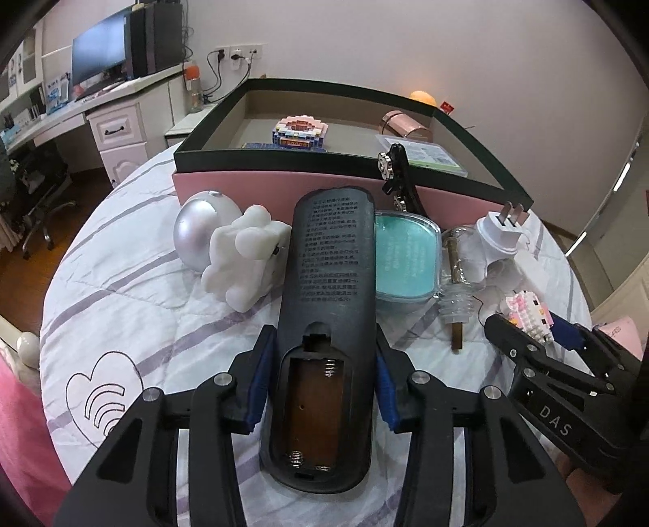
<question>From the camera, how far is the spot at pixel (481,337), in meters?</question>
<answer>0.136 meters</answer>
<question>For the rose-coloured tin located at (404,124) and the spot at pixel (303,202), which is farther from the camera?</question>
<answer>The rose-coloured tin located at (404,124)</answer>
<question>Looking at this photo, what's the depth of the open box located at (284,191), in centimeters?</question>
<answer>14.6 centimeters</answer>
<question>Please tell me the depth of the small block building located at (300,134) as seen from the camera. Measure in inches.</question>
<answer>8.3 inches</answer>
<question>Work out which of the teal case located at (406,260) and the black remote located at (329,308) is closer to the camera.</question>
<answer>The black remote</answer>
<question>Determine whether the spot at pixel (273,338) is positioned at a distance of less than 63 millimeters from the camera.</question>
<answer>No</answer>
